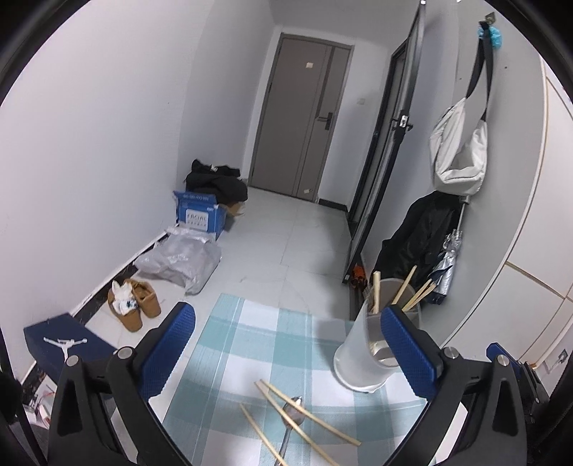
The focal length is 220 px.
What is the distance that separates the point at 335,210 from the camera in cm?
253.3

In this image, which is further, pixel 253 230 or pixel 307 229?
pixel 307 229

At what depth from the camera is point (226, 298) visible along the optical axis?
17.73 inches

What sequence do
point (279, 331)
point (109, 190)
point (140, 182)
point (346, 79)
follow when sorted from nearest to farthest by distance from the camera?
point (279, 331), point (109, 190), point (140, 182), point (346, 79)

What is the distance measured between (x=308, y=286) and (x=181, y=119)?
121.7 cm

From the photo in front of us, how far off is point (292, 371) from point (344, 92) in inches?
101.25

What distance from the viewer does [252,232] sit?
1.64 m

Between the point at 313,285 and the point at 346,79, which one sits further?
the point at 346,79

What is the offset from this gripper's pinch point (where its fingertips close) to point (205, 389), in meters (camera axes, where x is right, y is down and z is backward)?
(-0.122, 0.185, -0.138)

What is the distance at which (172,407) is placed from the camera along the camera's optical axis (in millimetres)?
223

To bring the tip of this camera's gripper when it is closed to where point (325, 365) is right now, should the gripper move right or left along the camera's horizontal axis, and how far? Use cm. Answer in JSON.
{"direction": "right", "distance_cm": 7.3}

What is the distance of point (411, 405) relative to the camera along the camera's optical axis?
0.28 metres

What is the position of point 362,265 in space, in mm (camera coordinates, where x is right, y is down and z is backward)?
(514, 133, -1412)

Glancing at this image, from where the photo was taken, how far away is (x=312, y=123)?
2.20 m

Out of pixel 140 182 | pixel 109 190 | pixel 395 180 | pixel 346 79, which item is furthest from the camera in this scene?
pixel 346 79

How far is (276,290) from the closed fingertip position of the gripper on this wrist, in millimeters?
1044

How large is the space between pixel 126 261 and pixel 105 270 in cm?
15.6

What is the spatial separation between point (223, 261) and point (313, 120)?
187.0cm

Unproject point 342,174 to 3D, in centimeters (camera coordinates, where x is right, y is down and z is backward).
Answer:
(65.5, -82.0, -241.0)

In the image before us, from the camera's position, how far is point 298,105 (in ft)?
6.96

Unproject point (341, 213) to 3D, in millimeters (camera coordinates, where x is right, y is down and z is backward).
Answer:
(643, -362, -2492)

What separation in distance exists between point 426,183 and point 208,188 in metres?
1.14

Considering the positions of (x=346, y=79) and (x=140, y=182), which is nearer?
(x=140, y=182)

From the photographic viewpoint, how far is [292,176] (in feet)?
8.32

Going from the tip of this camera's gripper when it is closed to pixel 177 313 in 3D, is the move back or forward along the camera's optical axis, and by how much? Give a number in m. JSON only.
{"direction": "back", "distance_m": 0.039}

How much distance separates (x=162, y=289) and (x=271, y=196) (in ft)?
5.76

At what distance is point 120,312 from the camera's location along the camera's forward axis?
645 millimetres
